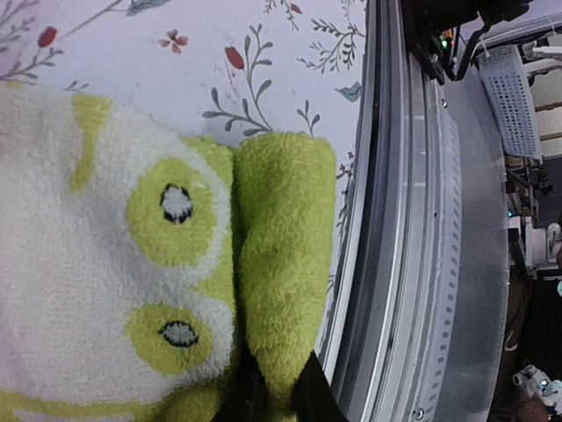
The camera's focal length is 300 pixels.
Please report the distance between the lens and the metal rail at (413, 220).
(A) 18.6cm
(B) 10.7cm
A
How far is the surface at (228, 317) to the metal rail at (413, 220)?
(A) 15.3cm
(B) 32.7cm
(C) 69.8cm
A
What distance is the surface at (228, 317) from the camera at?
(A) 12.3cm
(B) 4.5cm
(C) 7.4cm
(D) 20.4cm
C
